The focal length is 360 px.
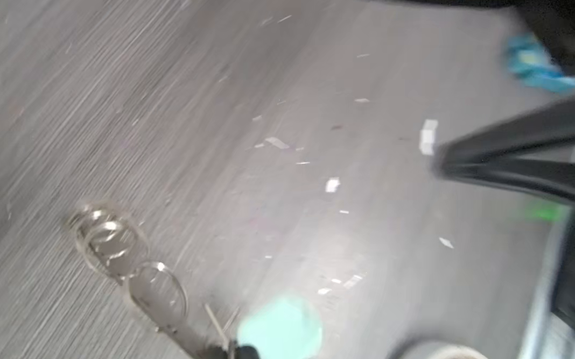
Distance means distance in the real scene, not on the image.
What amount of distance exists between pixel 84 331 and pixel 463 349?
0.27 metres

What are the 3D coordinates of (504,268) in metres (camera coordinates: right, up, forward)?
(0.187, -0.073, 0.360)

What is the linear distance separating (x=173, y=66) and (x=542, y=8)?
22.3 cm

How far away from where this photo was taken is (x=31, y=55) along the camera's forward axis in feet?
0.76

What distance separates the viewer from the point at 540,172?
13.2cm

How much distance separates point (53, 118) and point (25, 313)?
0.12 meters

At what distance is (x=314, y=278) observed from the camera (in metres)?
0.29

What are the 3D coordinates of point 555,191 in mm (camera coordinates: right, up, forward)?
(85, -3, 134)

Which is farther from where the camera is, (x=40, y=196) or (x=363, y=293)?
(x=363, y=293)

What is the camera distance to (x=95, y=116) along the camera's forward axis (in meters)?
0.24

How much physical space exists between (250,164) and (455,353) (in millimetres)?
200

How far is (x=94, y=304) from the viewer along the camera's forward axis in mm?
222

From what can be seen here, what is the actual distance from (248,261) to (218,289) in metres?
0.03

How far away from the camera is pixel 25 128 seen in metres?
0.22

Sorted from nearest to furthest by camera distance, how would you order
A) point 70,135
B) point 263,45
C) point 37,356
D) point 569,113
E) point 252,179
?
point 569,113 → point 37,356 → point 70,135 → point 252,179 → point 263,45

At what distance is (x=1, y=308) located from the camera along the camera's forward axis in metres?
0.20

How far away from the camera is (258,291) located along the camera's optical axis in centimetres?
26.8

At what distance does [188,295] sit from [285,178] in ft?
0.37

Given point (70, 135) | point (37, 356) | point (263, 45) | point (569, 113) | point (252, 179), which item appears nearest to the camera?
point (569, 113)

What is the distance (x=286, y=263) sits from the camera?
28.0 cm

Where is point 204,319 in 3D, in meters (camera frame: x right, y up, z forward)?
(-0.059, -0.091, 0.249)

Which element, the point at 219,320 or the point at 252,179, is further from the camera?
the point at 252,179

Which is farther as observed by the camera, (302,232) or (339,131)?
(339,131)
